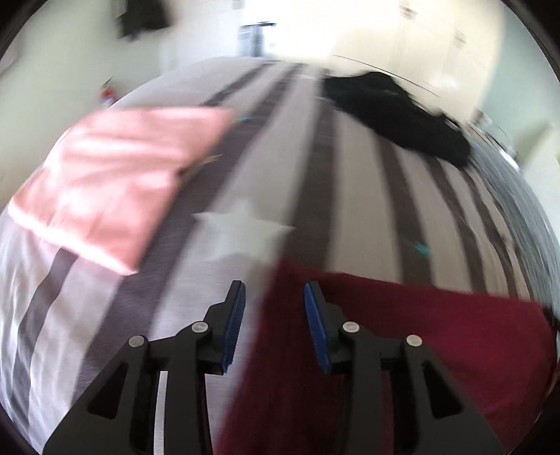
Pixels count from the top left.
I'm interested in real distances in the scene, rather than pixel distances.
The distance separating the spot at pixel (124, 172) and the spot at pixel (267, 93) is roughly 0.329 m.
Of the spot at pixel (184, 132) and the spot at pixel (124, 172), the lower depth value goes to the spot at pixel (124, 172).
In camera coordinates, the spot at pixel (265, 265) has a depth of 0.147 m.
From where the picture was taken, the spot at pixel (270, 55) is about 1.142 m away.
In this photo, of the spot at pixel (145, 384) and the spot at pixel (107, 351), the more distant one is the spot at pixel (107, 351).
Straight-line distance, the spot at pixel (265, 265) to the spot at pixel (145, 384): 0.109 m.
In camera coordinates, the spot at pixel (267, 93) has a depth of 0.369 m.
